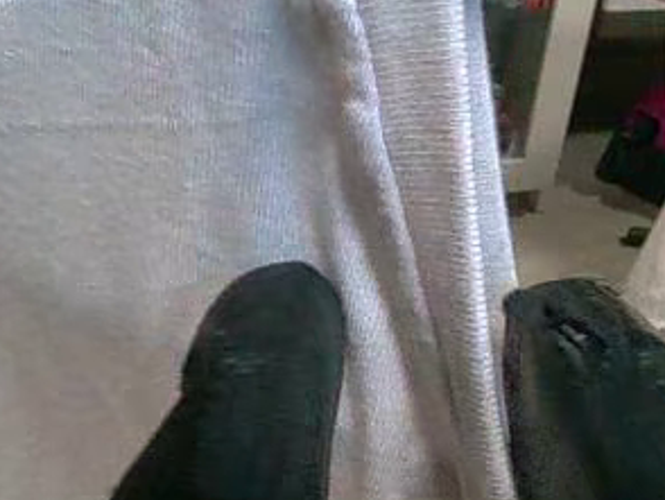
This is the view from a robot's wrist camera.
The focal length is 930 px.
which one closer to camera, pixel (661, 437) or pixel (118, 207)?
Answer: pixel (661, 437)
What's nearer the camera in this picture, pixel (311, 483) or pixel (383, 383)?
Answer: pixel (311, 483)
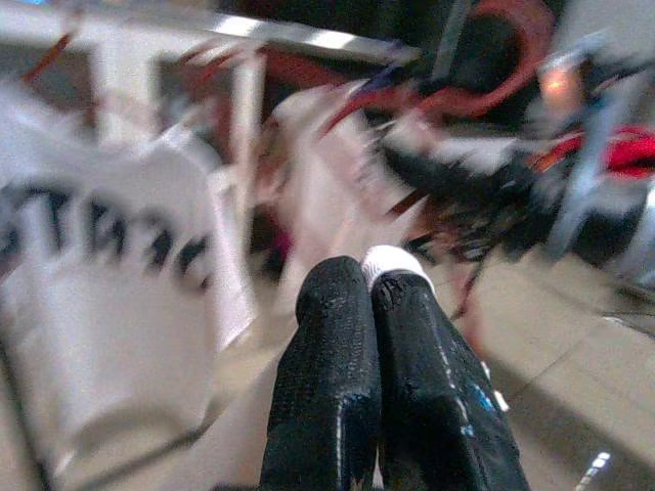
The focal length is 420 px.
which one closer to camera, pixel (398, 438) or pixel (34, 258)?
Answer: pixel (398, 438)
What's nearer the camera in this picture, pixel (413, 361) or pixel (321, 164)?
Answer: pixel (413, 361)
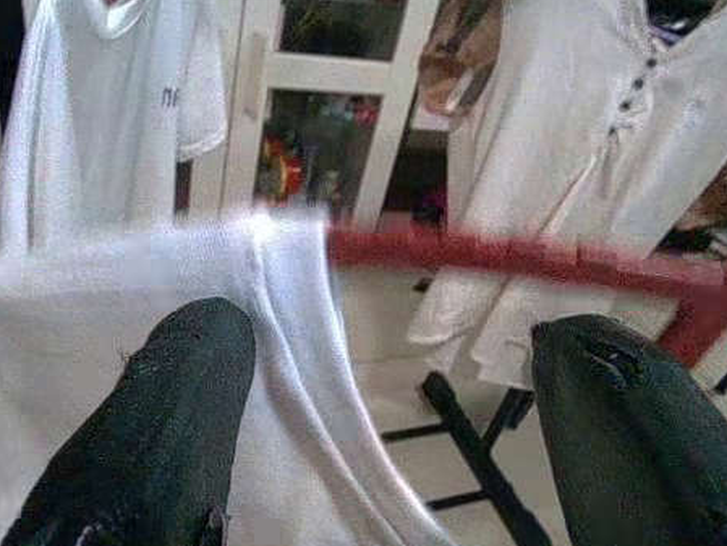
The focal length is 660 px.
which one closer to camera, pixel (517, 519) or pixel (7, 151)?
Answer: pixel (7, 151)
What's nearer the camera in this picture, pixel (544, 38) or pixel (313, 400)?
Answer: pixel (313, 400)
